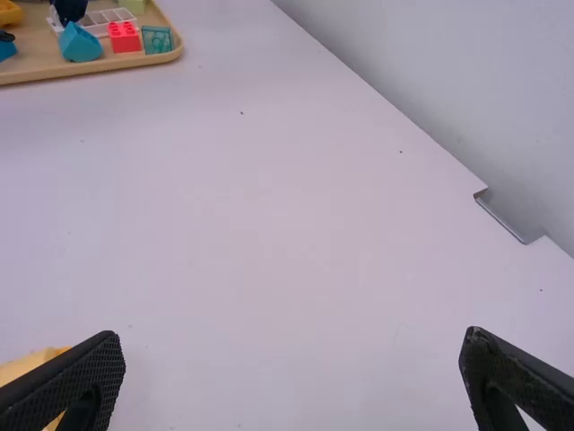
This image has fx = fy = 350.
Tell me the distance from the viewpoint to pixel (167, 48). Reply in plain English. Maybe 0.421 meters.
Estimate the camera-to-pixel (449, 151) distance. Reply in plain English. Depth: 0.407 meters.
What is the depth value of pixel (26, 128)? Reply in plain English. That's 0.324 meters.
